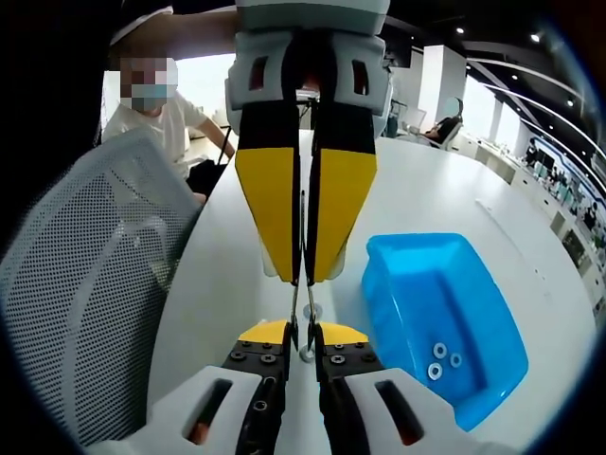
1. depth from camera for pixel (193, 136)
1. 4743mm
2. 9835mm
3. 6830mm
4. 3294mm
4
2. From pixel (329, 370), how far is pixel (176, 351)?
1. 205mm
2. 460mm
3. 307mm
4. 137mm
4
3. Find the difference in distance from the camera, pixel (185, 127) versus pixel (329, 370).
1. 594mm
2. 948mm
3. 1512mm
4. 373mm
1
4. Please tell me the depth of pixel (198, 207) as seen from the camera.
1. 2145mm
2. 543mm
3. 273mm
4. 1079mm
3
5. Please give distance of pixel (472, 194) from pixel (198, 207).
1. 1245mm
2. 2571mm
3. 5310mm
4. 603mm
4
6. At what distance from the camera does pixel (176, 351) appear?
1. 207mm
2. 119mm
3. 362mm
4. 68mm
2
